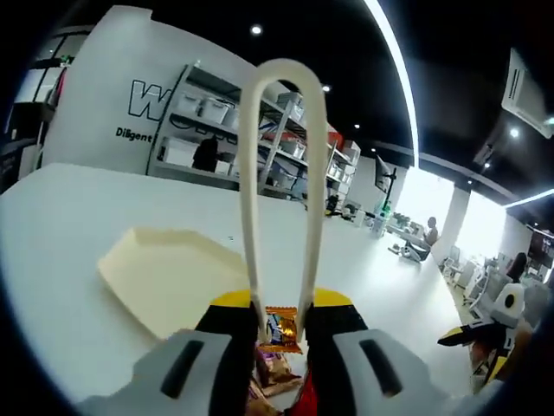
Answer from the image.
I want to know how far the spot at column 228, row 183 is from the camera. A rough figure will do.
=> around 9 ft
Of the cream container at column 169, row 277 and the spot at column 140, row 168, which sits deeper in the scene?
=> the spot at column 140, row 168
depth of the spot at column 175, row 115
A rough figure will do.
=> around 5 ft
What's the depth to the spot at column 223, row 170? A rough figure will do.
=> around 8 ft
Work out how far the spot at column 227, row 133 is from the camera's viewpoint. A rough figure will do.
=> around 7 ft
Camera distance of the spot at column 299, row 108? A rough figure will do.
=> around 8 ft
